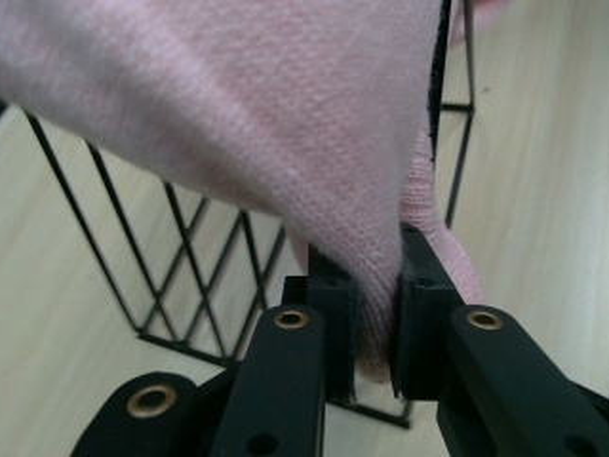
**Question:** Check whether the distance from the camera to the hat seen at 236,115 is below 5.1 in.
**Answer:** yes

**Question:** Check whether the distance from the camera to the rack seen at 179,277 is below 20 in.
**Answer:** yes

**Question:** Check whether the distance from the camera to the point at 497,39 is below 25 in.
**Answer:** yes

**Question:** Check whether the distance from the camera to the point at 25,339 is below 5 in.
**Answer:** no

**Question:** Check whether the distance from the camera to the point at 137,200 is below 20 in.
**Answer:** yes

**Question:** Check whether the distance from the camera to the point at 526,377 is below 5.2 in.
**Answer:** yes

